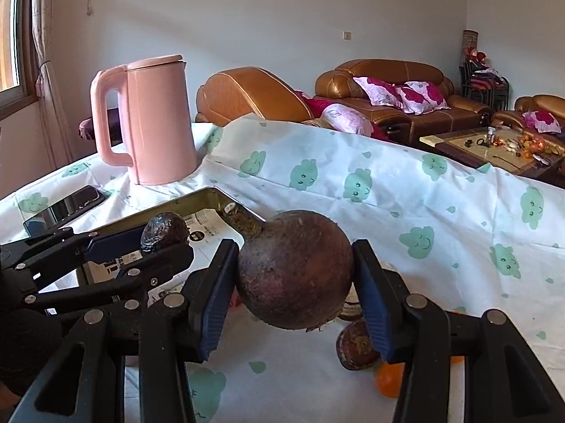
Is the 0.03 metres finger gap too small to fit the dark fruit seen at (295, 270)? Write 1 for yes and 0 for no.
1
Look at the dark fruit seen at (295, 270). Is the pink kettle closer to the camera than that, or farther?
farther
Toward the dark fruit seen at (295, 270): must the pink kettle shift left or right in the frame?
right
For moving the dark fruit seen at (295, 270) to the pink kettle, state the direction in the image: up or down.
up
